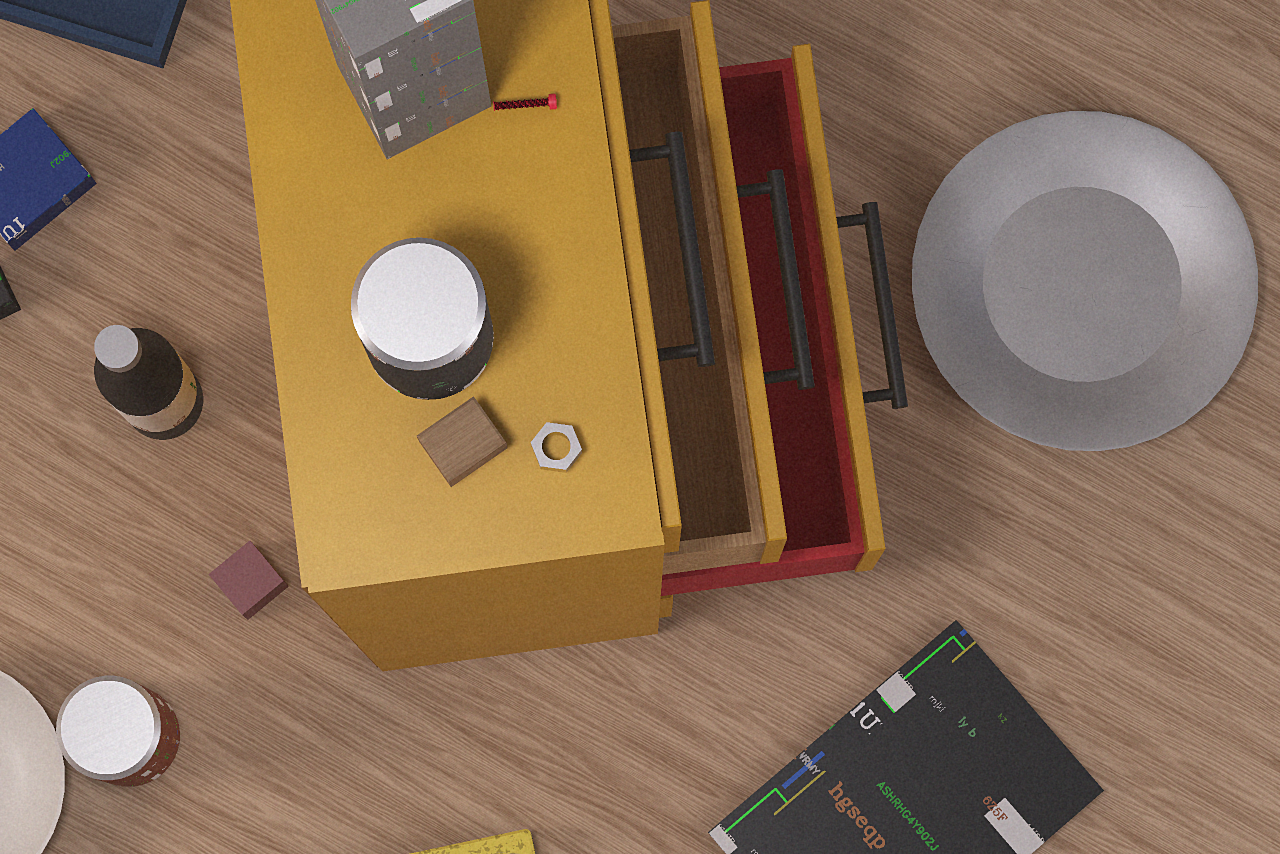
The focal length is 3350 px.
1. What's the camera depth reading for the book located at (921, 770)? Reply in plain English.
The camera is 2.46 meters from the book located at (921, 770).
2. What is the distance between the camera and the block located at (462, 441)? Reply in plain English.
The block located at (462, 441) sits about 1.91 meters away.
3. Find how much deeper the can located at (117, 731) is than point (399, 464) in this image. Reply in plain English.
By about 0.43 meters.
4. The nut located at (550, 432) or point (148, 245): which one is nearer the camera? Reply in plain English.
Going with the nut located at (550, 432).
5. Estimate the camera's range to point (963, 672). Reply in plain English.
Roughly 2.47 meters.
